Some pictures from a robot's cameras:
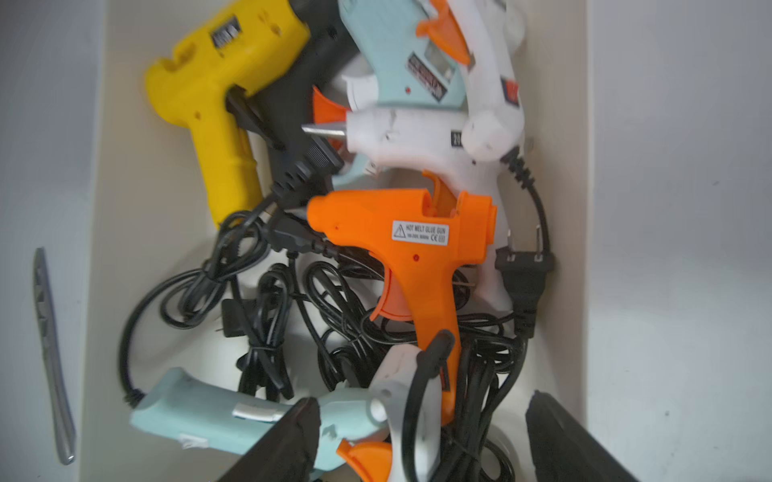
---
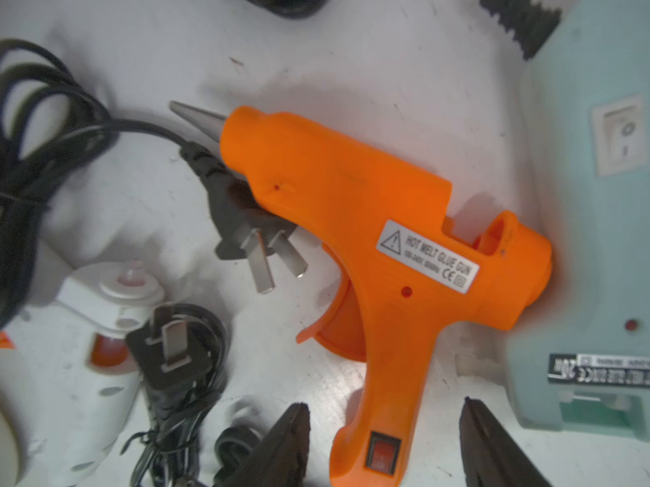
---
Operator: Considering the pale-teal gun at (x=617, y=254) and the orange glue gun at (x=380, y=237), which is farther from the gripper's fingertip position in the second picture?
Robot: the pale-teal gun
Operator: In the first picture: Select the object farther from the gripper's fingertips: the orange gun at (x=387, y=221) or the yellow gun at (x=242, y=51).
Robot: the yellow gun
